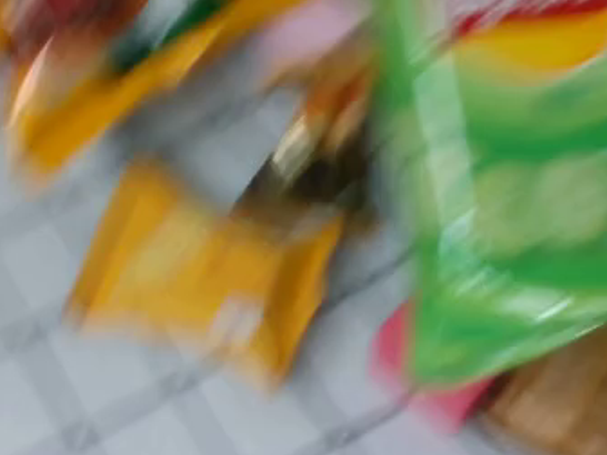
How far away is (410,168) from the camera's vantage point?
35.6cm

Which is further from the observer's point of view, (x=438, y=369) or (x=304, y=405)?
(x=304, y=405)

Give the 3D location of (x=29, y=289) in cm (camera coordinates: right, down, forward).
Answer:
(-10.6, 2.4, 42.1)

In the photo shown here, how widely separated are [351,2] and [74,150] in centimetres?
13.2

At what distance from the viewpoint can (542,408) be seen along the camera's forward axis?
37.9cm

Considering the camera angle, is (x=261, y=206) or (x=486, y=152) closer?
(x=486, y=152)

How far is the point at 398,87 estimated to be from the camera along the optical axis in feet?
1.196

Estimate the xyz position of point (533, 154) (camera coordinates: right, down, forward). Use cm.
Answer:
(7.2, -2.3, 34.9)

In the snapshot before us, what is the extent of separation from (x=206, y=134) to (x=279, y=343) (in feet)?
0.327

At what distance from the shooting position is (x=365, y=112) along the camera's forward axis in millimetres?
430

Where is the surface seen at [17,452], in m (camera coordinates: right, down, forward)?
(-0.103, 0.081, 0.393)

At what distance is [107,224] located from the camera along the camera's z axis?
0.428 meters

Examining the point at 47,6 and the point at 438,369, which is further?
the point at 47,6

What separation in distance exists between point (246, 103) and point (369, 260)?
88 millimetres

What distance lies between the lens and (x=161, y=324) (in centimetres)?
41.2

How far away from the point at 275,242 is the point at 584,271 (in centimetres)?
12.6

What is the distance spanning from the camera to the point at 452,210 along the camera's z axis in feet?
1.145

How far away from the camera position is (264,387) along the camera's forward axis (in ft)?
1.323

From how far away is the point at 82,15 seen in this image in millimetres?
410

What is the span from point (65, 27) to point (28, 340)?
119 mm

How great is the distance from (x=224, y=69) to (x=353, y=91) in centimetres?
6.5
